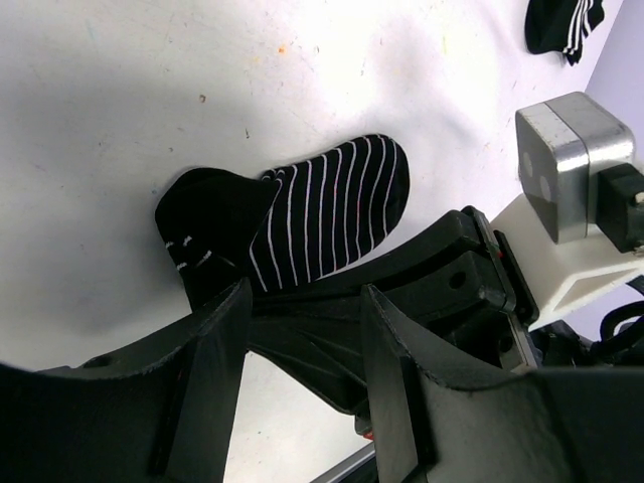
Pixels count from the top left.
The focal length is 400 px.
### In three-dimensional space, how far apart are the spot at pixel [101, 293] and the spot at pixel [549, 270]? (Unit: centimeters) Just the number.
16.9

### In this picture, how far from the camera is the spot at pixel [101, 293]? (Unit: centimeters) Just the number.
14.9

### How much further from the lens than the spot at pixel [100, 180] is the spot at pixel [415, 221]? (Unit: centimeters) Just the number.
18.5

### the spot at pixel [549, 270] further than 20 centimeters from cam
(Y/N)
N

### Please compute the straight-line distance between the spot at pixel [415, 221] and the spot at pixel [71, 160]. (Unit: centimeters) Just the number.
24.9

### Would you say the spot at pixel [71, 160] lies more than 30 centimeters from where the camera is? (Y/N)
N

### From this vantage point, how far off is the spot at pixel [430, 94]? (Unit: centimeters) Just the number.
26.8

### Estimate depth: the spot at pixel [453, 123]. (Unit: centimeters) Just the number.
30.9

